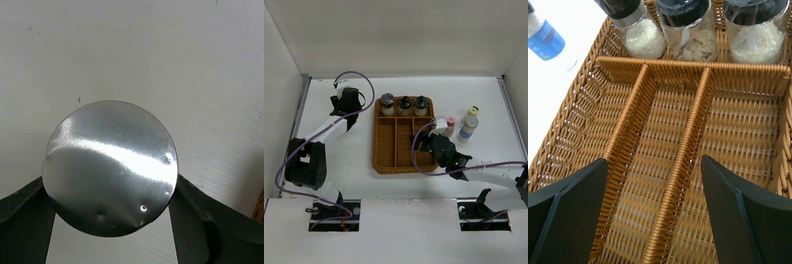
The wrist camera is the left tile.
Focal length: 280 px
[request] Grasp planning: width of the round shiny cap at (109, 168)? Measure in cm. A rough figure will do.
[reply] Roughly 6 cm.
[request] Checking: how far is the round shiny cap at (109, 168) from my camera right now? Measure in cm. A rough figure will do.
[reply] Roughly 12 cm.
